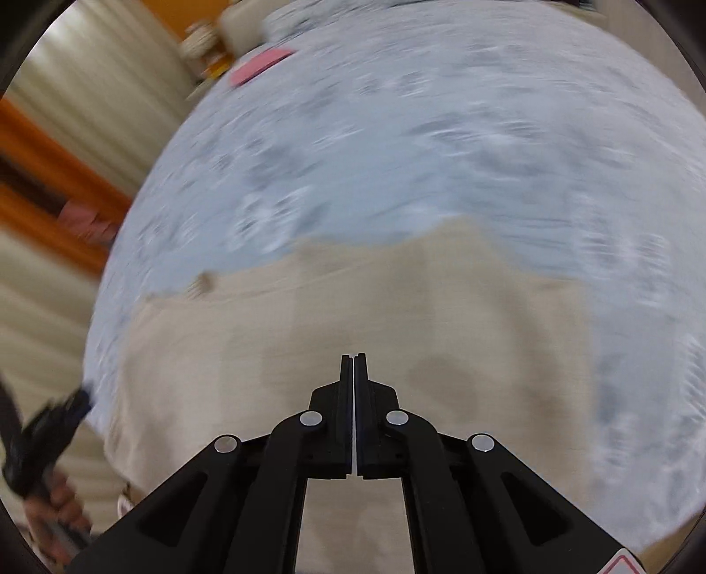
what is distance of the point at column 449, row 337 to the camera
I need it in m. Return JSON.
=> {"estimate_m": 0.158}
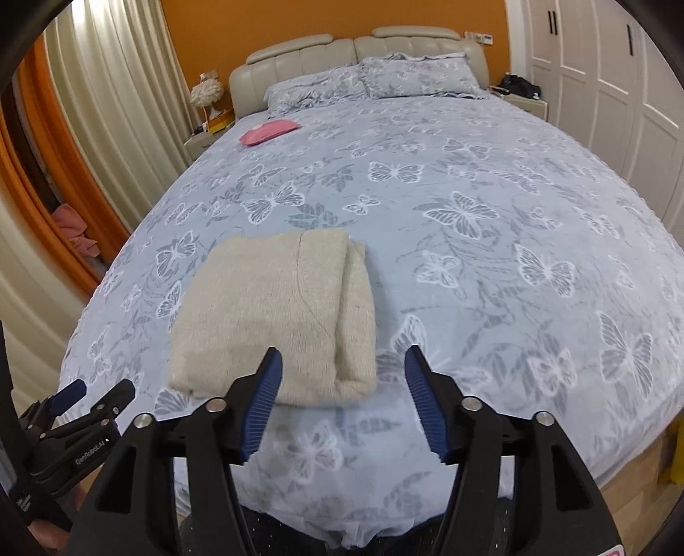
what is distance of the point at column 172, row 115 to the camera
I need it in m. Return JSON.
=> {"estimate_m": 1.419}
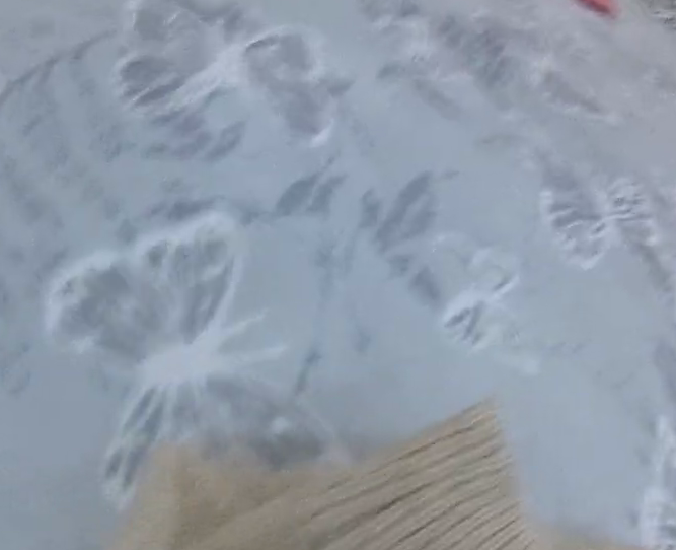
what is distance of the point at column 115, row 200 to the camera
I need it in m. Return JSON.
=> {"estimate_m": 0.222}
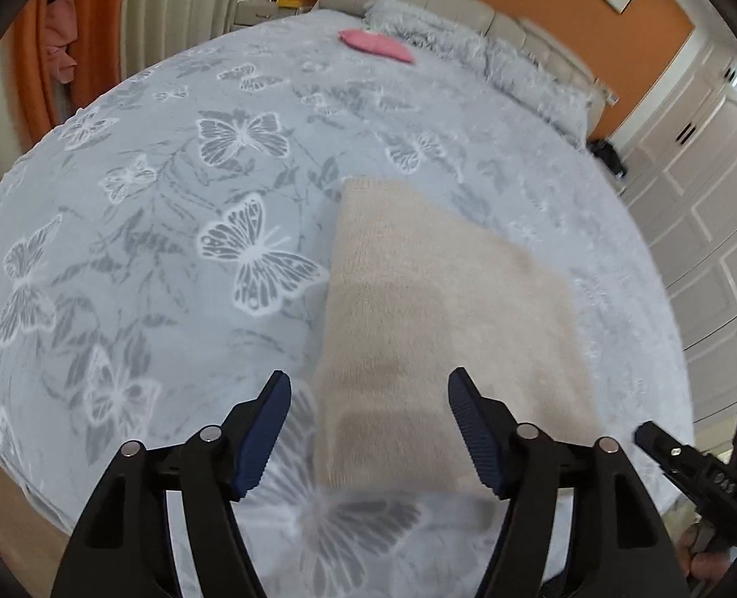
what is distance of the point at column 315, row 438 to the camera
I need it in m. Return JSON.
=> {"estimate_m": 0.181}
